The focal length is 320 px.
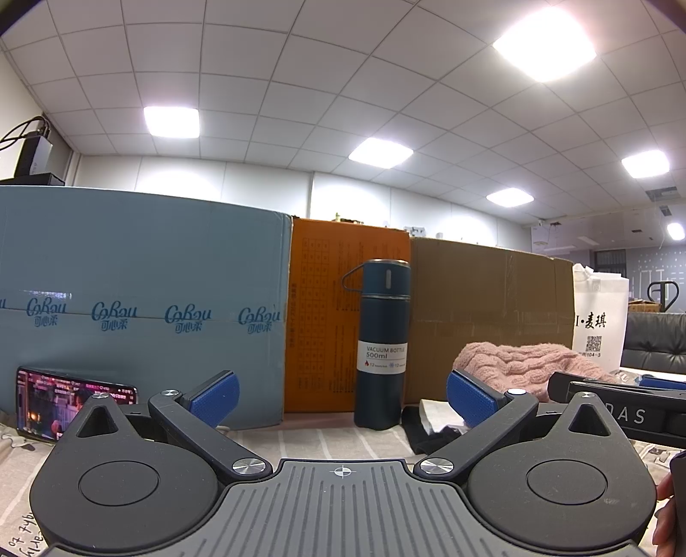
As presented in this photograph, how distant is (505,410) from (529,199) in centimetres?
498.9

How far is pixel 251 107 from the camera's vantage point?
247.9 cm

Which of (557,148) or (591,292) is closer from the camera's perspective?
(591,292)

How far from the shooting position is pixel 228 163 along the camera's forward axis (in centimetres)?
363.2

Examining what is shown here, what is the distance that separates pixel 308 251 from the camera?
1.468 ft

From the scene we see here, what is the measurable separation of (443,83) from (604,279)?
2.144 m

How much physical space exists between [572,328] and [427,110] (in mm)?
2537

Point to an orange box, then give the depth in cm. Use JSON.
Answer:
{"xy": [326, 317], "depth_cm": 45.1}

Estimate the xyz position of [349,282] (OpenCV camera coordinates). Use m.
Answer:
(0.003, -0.016, 0.461)

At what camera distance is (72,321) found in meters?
0.239

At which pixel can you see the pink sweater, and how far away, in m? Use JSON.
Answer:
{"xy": [523, 364], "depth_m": 0.302}

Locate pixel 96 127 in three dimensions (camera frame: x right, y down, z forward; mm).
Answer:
(-2725, -1807, 2305)

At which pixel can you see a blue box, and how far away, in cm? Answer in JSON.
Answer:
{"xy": [142, 309], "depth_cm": 28.7}

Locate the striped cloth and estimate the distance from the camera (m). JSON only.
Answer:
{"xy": [326, 441], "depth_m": 0.326}

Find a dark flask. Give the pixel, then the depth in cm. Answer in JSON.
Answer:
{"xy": [382, 343], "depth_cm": 38.9}

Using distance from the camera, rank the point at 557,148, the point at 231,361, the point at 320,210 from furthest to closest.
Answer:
the point at 320,210 → the point at 557,148 → the point at 231,361

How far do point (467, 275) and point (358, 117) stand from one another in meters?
2.702

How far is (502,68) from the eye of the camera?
1667 mm

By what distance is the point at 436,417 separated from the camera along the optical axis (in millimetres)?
348

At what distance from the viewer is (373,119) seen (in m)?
2.680

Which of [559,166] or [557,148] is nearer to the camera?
[557,148]

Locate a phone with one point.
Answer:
(73,403)

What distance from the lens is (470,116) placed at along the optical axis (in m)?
2.410
